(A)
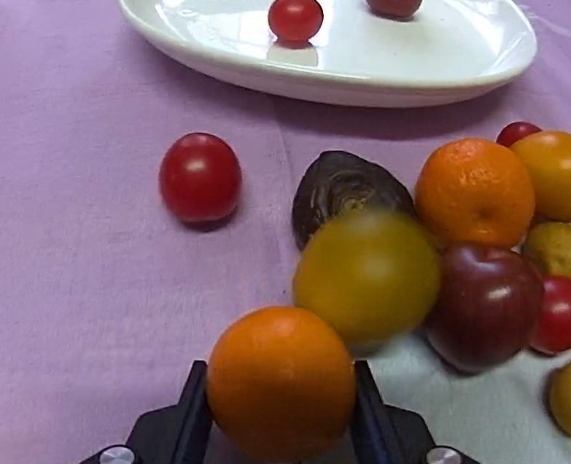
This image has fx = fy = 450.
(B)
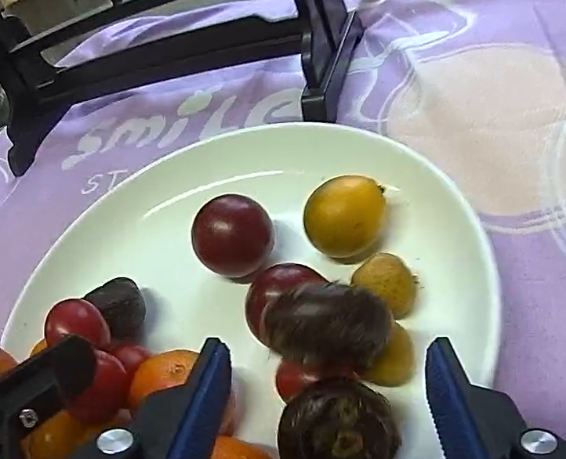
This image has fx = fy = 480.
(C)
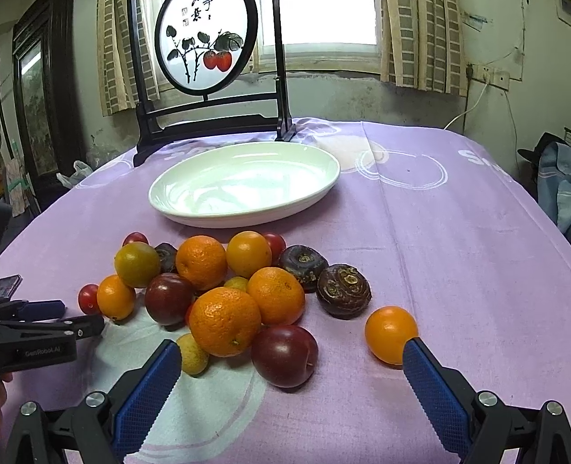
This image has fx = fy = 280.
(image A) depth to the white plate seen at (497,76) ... 18 cm
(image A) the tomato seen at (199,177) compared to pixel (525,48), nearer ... the tomato seen at (199,177)
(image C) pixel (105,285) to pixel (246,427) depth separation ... 7 cm
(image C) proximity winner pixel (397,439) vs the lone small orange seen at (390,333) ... pixel (397,439)
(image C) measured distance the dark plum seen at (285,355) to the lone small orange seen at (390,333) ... 7 cm
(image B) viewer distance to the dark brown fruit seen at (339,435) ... 14 cm
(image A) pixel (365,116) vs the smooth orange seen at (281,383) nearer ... the smooth orange seen at (281,383)
